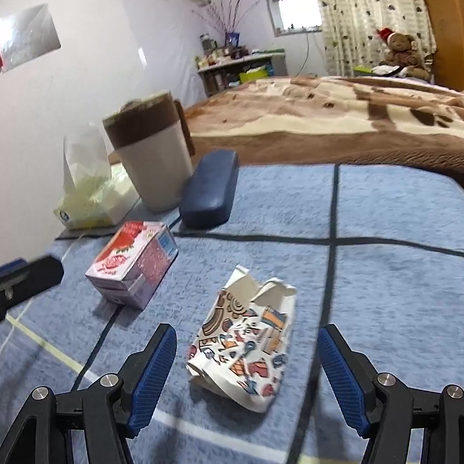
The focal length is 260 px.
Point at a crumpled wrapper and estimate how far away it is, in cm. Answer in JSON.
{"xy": [244, 343], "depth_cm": 12.5}
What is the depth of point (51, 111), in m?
0.85
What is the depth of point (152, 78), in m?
1.40
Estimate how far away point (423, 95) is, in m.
0.70
